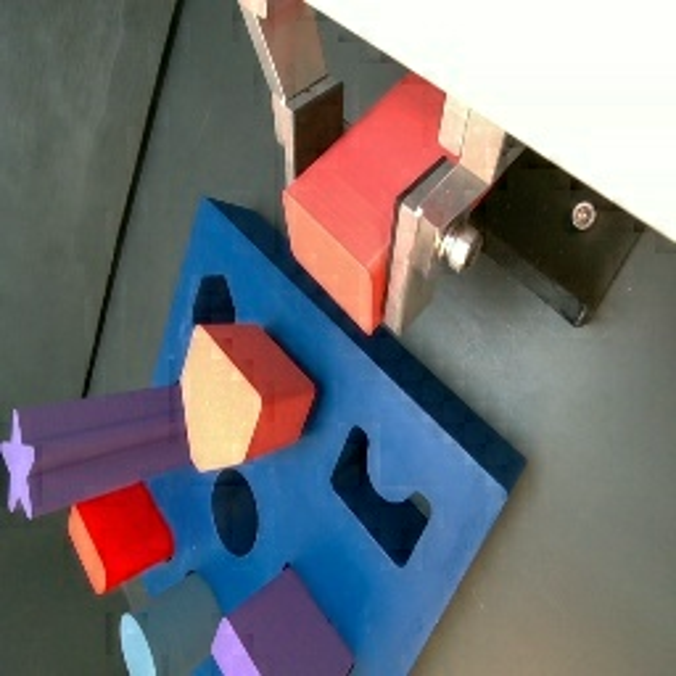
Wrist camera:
Query: How far into the scene is the spot at pixel x=418, y=613, counting from the camera?
Result: 19.7 cm.
Query: How far into the scene is the spot at pixel x=196, y=650, counting from the camera?
Result: 25.7 cm.
Query: How far into the scene is the spot at pixel x=273, y=447, counting from the camera?
Result: 20.7 cm.
Query: How far into the scene is the spot at pixel x=344, y=426, counting from the camera?
Result: 21.9 cm.
Query: How far into the scene is the spot at pixel x=128, y=473, counting from the camera?
Result: 24.7 cm.
Query: How far into the scene is the spot at pixel x=415, y=40, counting from the camera?
Result: 8.0 cm.
